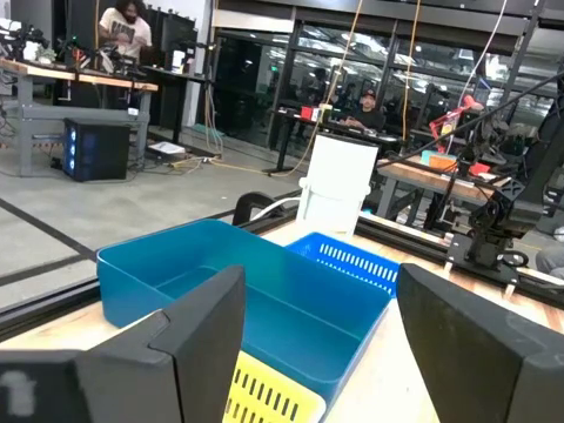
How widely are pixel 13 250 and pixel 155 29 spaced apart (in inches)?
94.01

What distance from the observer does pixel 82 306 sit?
1.257 feet

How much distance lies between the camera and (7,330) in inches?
12.72

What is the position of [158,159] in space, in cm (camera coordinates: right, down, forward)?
(-120.5, -50.8, 373.5)

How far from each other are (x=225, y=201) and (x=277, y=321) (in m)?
2.935

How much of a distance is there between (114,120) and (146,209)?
850mm

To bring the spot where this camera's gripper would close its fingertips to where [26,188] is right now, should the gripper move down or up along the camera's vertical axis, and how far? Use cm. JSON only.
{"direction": "up", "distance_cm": 18.3}

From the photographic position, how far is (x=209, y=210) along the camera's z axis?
3.039 meters

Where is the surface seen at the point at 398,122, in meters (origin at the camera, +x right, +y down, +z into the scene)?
(1.210, -0.916, 3.911)

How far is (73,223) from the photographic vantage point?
2.359 metres

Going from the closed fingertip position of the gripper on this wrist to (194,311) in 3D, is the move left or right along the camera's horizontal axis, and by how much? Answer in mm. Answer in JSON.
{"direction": "left", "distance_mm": 30}

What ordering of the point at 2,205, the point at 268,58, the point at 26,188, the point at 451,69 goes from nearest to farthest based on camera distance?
the point at 2,205 → the point at 26,188 → the point at 451,69 → the point at 268,58

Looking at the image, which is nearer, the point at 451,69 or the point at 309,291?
the point at 309,291

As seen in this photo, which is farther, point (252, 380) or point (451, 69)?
point (451, 69)

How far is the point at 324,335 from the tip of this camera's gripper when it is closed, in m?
0.348

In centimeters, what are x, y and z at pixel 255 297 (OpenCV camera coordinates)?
(-3.3, 10.8, 47.6)

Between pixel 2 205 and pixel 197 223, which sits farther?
pixel 2 205

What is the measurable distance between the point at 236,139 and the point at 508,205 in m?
4.328

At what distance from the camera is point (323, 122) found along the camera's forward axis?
3.548m

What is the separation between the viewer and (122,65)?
10.447 feet

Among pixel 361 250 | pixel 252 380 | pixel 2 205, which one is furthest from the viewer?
pixel 2 205

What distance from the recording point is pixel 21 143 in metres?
2.835

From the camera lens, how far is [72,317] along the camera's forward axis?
36.5 cm

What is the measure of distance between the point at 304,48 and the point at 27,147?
2865 millimetres

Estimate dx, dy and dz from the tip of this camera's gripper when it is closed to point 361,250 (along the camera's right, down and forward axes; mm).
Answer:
(103, 37, 443)

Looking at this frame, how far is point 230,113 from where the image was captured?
4727 millimetres

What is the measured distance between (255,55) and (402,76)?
1.692 metres
